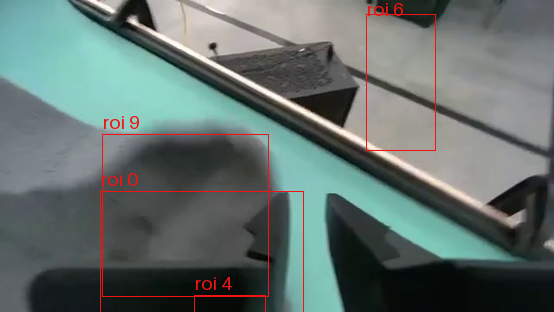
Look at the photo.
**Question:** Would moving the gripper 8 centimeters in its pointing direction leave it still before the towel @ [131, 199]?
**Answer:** yes

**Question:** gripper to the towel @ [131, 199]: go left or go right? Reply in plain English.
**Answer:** I'm going with left.

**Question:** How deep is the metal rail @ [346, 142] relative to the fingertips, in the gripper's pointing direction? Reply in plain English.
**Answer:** I'd say 24.1 centimeters.

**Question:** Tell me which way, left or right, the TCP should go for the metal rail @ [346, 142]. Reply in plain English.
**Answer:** Right, that's it.

